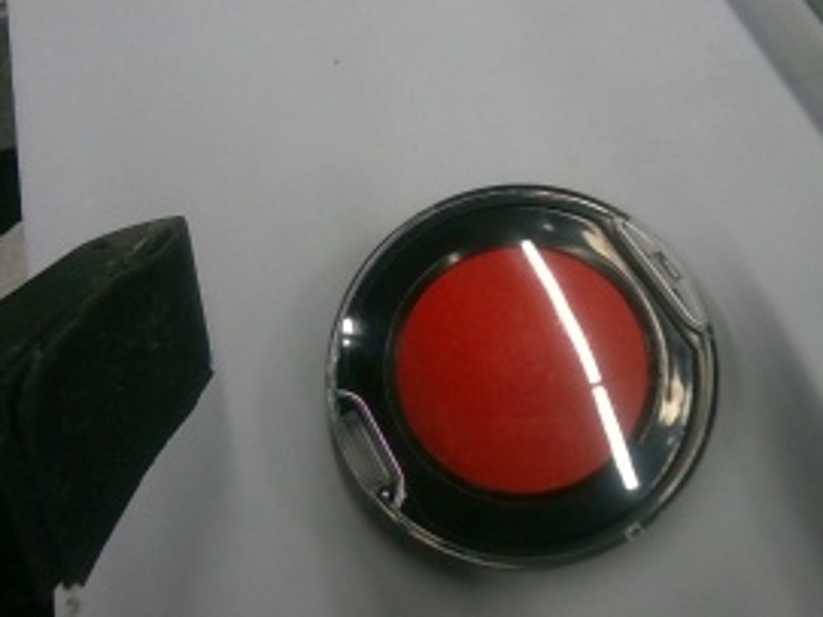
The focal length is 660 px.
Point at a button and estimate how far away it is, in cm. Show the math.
Pixel: (520, 372)
Endpoints: (326, 376), (715, 376)
Size in pixels = 715 - 326 = 389 px
Actual size ~ 6.3 cm
Distance = focal length * actual size / size in pixels = 660 * 6.3 / 389 = 10.7 cm
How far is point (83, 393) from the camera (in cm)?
6.3
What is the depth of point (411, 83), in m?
0.138
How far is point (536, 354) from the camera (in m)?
0.107
